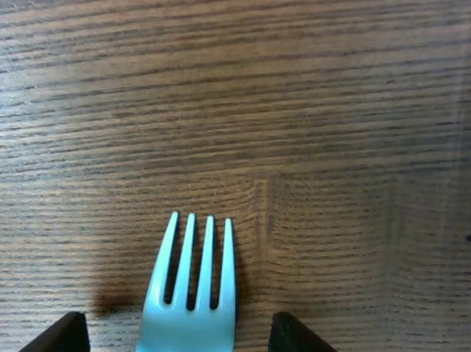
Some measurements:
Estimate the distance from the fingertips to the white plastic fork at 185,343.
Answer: 0.4 centimeters
